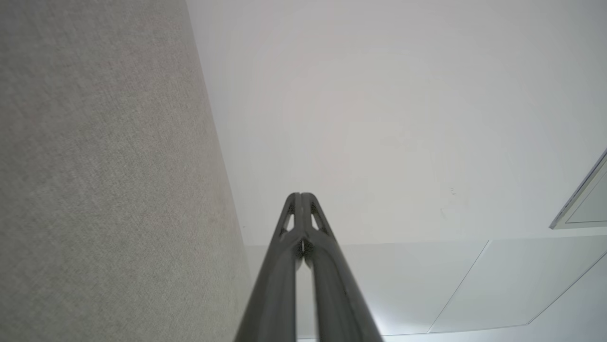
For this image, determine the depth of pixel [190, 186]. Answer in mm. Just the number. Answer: 263
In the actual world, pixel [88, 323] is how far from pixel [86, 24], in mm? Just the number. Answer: 195
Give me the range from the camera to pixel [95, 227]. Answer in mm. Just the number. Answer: 147
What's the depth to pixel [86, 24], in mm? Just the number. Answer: 146
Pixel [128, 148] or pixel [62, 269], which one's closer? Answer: pixel [62, 269]
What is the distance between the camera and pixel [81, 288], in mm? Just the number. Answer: 137
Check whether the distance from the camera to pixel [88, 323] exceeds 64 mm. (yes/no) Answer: yes
